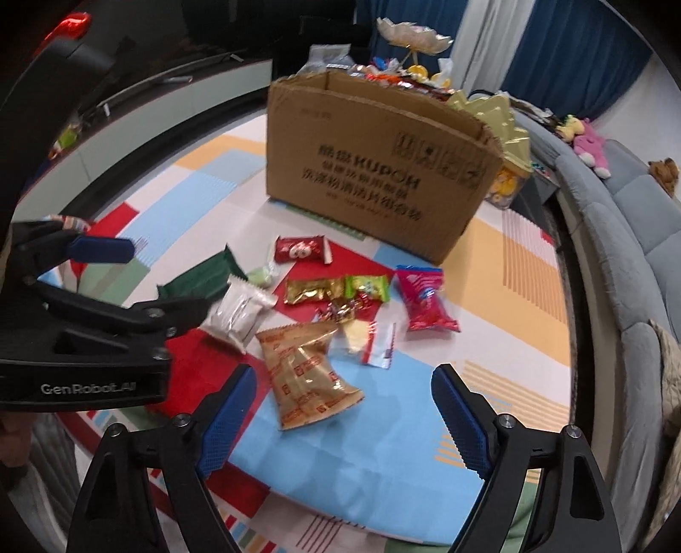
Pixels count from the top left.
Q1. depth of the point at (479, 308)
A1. 27.2 centimetres.

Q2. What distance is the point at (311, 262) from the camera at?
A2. 26.8 centimetres.

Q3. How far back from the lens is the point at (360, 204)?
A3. 26.4 centimetres.

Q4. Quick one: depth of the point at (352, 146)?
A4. 21.2 centimetres.

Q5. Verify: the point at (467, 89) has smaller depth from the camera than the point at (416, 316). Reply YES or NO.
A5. NO.

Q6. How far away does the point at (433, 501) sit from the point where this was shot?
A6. 15.8 centimetres.

